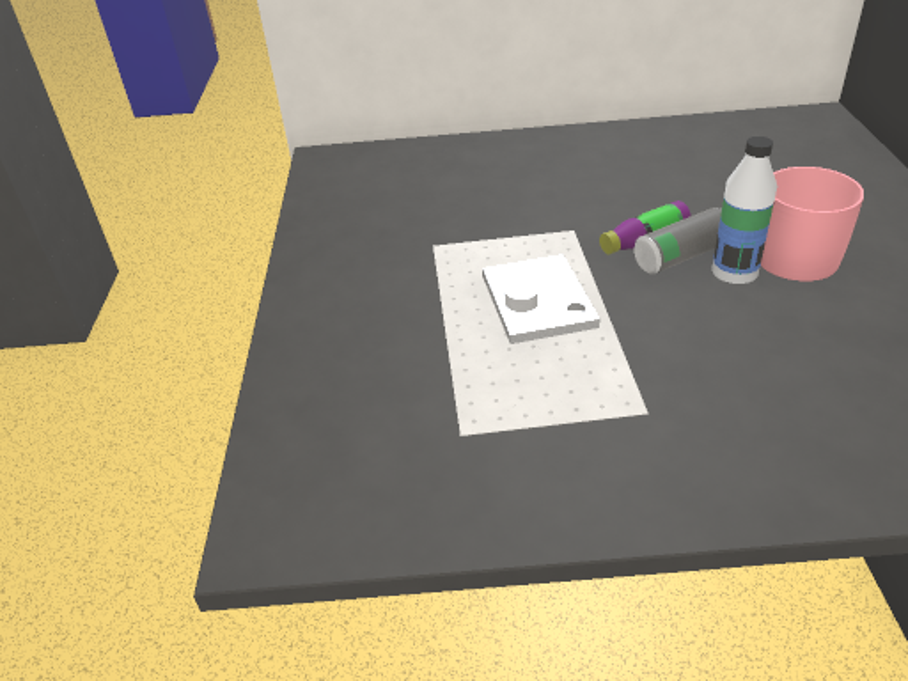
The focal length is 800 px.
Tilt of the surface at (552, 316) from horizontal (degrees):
0
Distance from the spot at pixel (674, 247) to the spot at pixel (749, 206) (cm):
11.0
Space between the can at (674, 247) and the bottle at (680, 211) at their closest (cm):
1.1
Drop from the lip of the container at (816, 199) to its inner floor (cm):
10.2
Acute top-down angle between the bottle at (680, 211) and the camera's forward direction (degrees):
64
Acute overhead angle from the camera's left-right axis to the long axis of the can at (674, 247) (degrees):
29
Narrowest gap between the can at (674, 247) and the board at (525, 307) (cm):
9.0
